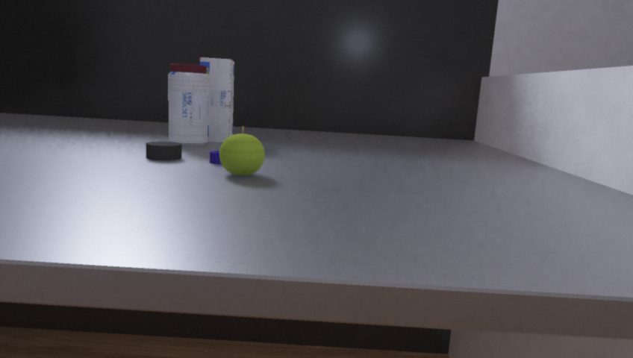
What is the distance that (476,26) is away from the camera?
4.232 feet

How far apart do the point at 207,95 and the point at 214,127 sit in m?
0.08

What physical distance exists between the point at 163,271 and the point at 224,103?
27.04 inches

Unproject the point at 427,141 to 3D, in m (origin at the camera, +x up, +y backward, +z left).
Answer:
(0.100, -1.248, -0.295)

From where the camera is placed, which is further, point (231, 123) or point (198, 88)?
point (231, 123)

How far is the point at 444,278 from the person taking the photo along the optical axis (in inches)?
12.42

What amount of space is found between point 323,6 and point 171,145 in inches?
29.39

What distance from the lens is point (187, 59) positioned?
1.32m

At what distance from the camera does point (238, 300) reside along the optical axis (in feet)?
1.00

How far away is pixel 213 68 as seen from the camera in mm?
935

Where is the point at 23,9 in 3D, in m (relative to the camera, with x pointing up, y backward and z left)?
(0.472, -1.302, 0.813)

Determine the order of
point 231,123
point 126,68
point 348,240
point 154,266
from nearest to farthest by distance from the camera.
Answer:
point 154,266 < point 348,240 < point 231,123 < point 126,68

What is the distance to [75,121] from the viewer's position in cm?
122.0

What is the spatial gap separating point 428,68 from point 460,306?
1.11 m

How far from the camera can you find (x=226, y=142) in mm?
611

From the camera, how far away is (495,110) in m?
1.20

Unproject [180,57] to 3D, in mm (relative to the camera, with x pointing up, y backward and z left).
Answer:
(343, -1319, 383)

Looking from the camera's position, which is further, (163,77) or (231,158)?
(163,77)

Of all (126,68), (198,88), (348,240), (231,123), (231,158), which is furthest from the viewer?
(126,68)

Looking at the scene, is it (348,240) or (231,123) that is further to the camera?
(231,123)

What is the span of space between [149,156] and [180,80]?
8.07 inches

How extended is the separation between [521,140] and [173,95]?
2.414 feet

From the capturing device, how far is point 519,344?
981mm
